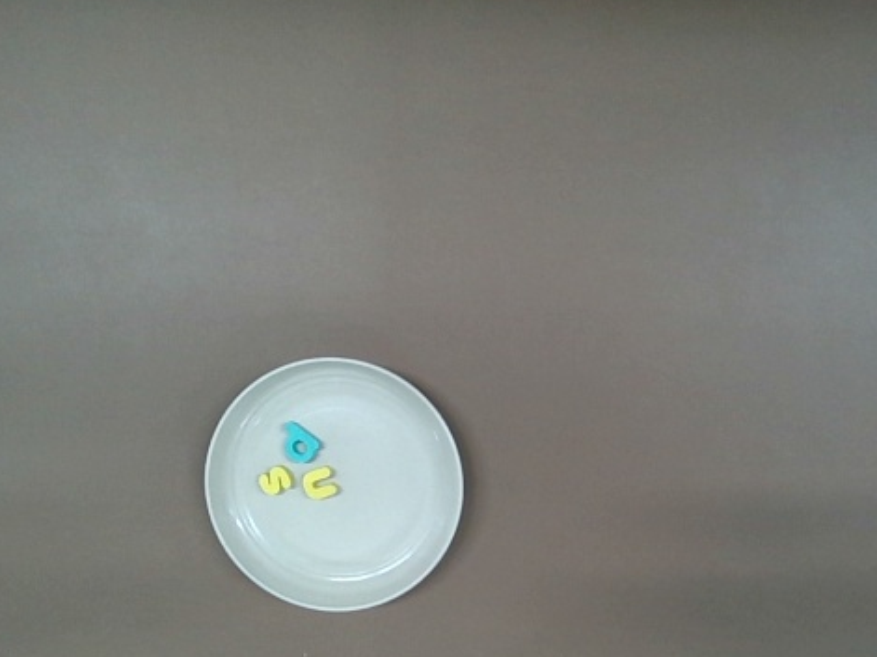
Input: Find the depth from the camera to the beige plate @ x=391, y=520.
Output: 572 mm
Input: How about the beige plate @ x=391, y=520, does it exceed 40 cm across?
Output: no
